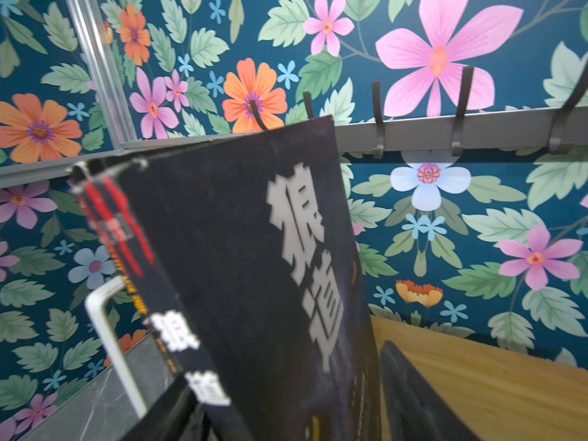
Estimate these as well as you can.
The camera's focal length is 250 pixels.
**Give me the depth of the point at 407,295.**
It's about 38.0 cm away.

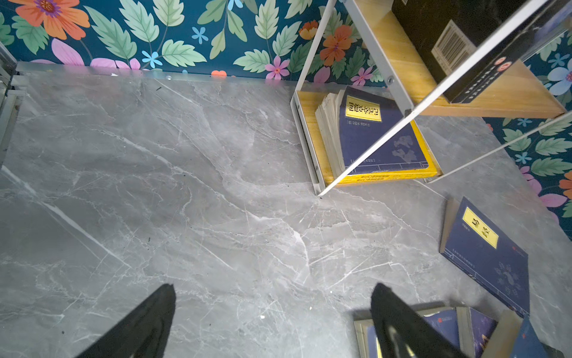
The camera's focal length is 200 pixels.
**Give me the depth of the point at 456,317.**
It's about 32.2 cm away.

